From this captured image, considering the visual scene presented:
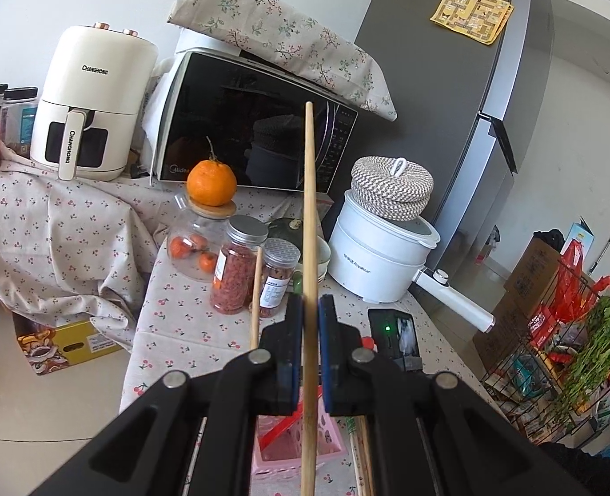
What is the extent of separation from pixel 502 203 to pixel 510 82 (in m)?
0.781

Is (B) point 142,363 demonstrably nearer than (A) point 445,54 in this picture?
Yes

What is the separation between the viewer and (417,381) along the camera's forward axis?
7.0cm

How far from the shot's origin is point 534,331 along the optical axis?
420 mm

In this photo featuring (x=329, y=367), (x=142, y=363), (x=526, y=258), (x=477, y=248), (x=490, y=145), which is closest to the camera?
(x=329, y=367)

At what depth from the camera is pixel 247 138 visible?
1.670ft

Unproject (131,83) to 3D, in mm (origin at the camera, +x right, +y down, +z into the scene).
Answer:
(-323, -296, 360)

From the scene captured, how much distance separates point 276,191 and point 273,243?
308mm

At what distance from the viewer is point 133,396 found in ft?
0.749

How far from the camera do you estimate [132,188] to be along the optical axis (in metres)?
0.442

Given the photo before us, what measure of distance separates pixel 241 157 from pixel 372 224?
11.64 inches

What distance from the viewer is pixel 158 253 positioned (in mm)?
476

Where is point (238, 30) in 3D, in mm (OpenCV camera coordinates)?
(-109, -346, 326)

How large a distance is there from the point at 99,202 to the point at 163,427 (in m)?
0.494

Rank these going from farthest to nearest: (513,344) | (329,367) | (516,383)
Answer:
(513,344) > (516,383) > (329,367)

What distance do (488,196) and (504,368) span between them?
55.1 centimetres

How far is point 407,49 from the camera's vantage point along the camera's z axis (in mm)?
656

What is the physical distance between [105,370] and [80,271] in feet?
0.823

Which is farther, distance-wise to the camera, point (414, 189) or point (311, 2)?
point (311, 2)

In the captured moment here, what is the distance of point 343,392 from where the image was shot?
0.071 meters

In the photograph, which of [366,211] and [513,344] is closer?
[366,211]

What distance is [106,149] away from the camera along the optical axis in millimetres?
386

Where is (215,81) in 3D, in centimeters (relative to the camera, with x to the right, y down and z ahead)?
(-15.7, -28.5, 39.2)
